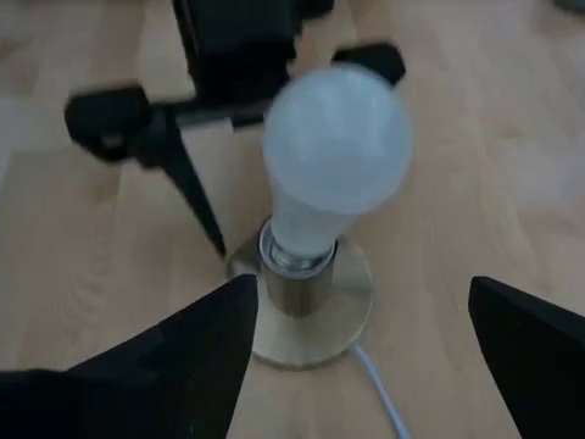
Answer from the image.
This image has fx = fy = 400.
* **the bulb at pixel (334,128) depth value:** 13.5 cm.
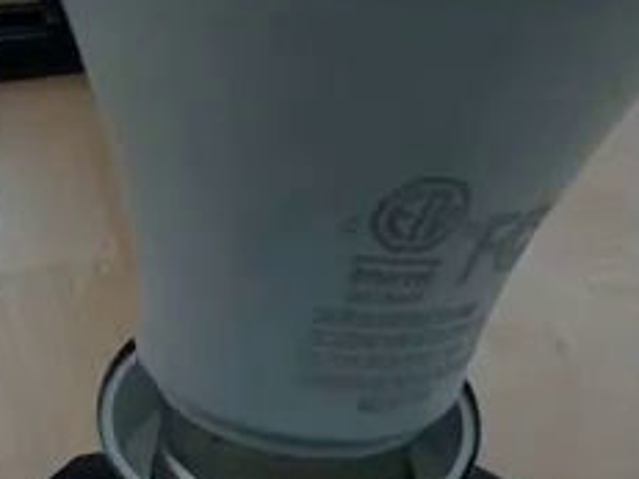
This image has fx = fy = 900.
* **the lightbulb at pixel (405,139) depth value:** 6.2 cm.
